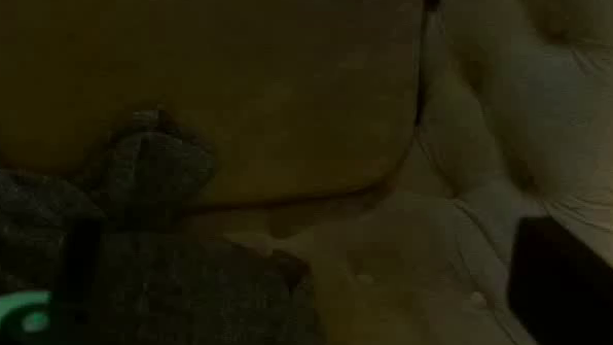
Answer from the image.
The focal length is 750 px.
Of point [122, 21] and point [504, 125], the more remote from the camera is point [504, 125].
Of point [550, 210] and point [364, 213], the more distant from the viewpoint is point [364, 213].
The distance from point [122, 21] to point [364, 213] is 410 millimeters.
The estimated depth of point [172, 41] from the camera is 799 millimeters.
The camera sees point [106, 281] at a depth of 810 millimeters.
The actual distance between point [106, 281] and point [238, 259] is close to 153 millimeters.
